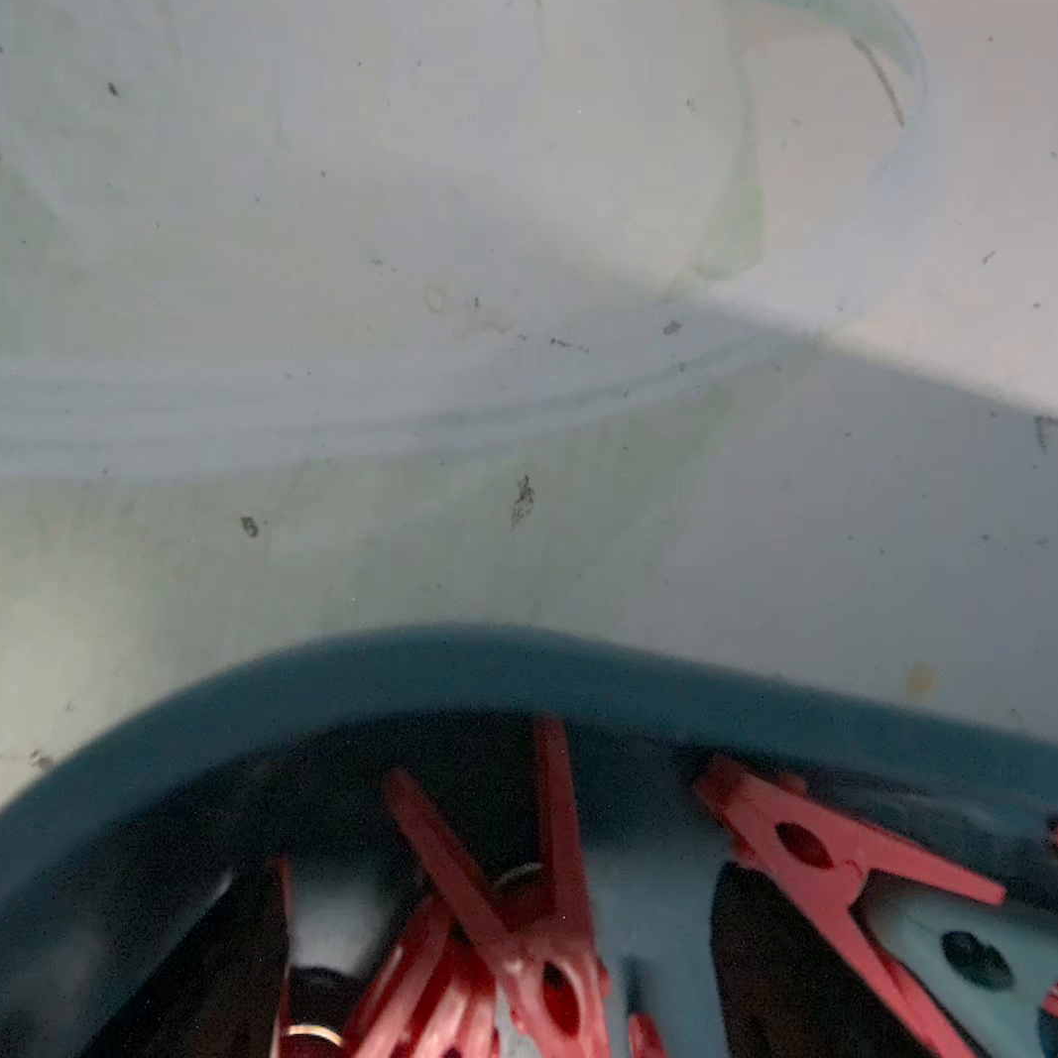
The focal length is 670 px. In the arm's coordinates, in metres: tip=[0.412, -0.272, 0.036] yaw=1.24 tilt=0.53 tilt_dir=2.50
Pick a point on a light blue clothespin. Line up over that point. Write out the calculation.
Light blue clothespin: pixel (990, 956)
Spot straight below the gripper: (483, 834)
Gap right in the picture ≈ 0.088 m
Gap up in the picture ≈ -0.024 m
Picture right, in the arm's axes = (cos(yaw), sin(yaw)) = (cos(1.24), sin(1.24)) = (0.325, 0.946)
Picture up, in the arm's axes = (-sin(yaw), cos(yaw)) = (-0.946, 0.325)
Move = gap right * picture right + gap up * picture up = 0.088 * (0.325, 0.946) + (-0.024) * (-0.946, 0.325) = (0.051, 0.075) m
Goal = tip + move = (0.412, -0.272) + (0.051, 0.075) = (0.463, -0.197) m
Distance to move = sqrt(0.051^2 + 0.075^2) = 0.091 m
Lined up before the move (within 0.02 m)? 0.091 >= 0.02, so no
